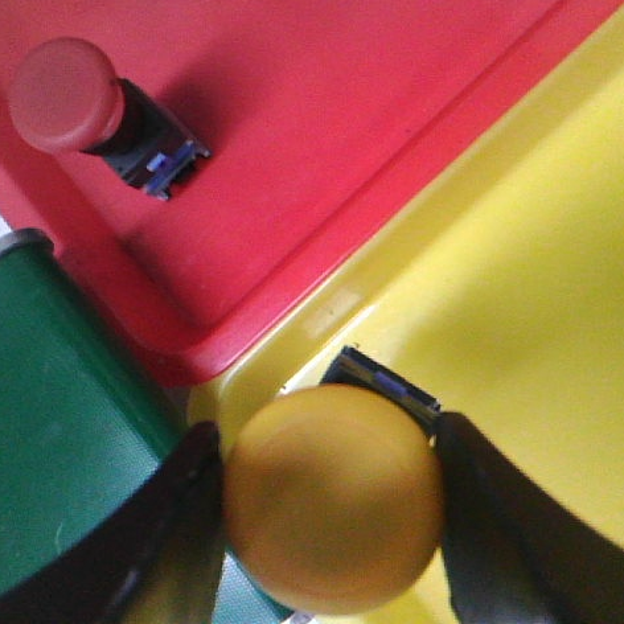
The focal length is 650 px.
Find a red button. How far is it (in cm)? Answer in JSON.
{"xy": [66, 98], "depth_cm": 21.2}
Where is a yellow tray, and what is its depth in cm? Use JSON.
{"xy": [559, 287], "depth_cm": 24.4}
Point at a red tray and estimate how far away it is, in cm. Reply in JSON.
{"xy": [331, 101], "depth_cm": 26.8}
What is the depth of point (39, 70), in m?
0.216
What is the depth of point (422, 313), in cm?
25.5
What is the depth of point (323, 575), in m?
0.097
